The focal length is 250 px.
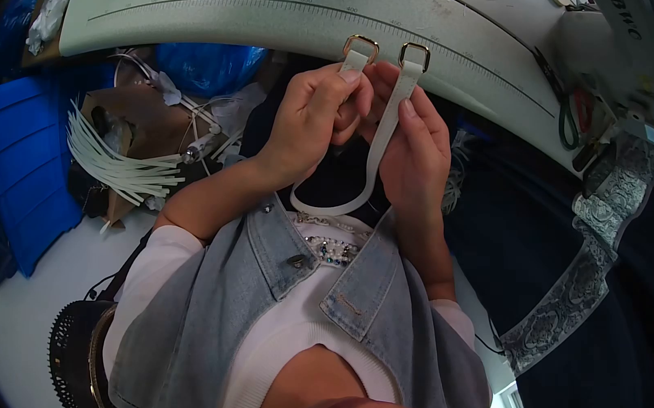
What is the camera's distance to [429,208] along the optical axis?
8.75 inches

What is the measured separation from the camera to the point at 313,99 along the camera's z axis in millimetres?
161

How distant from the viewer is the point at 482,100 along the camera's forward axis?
255 mm

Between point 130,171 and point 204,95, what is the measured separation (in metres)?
0.422

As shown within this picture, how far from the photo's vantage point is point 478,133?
0.749m

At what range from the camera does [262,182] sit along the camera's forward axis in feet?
0.695

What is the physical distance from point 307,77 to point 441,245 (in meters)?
0.249

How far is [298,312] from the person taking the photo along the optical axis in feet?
0.681

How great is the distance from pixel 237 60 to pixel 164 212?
68.0 cm

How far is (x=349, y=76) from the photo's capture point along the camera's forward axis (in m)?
0.163

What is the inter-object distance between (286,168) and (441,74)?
0.694 ft

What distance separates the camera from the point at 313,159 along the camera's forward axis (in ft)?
0.616

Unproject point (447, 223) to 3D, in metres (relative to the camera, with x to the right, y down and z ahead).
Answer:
(0.557, 0.090, 1.061)

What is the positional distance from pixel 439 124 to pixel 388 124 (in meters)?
0.045

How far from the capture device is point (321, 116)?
16.2cm

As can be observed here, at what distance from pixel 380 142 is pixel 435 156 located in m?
0.056

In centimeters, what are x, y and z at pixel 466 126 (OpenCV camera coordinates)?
(47.7, -26.6, 72.6)

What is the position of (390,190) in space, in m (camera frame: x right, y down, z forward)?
(0.062, -0.013, 0.240)
